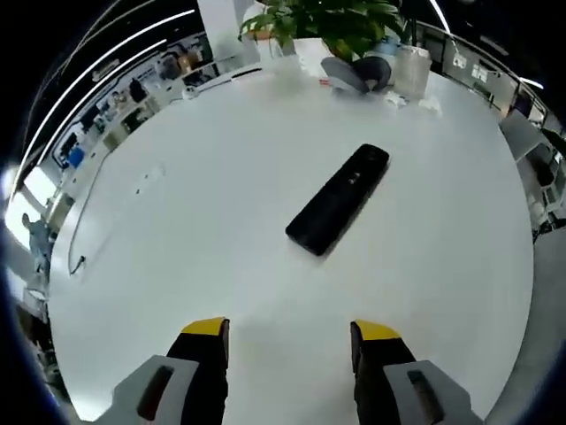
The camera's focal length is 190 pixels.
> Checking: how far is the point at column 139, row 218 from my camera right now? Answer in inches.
8.2 inches
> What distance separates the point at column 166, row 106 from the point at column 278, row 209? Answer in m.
0.783 metres
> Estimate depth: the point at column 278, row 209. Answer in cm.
17.9 centimetres
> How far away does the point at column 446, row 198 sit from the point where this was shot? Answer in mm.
161 millimetres
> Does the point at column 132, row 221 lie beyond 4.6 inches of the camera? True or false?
true
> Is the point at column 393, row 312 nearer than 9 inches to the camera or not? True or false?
true
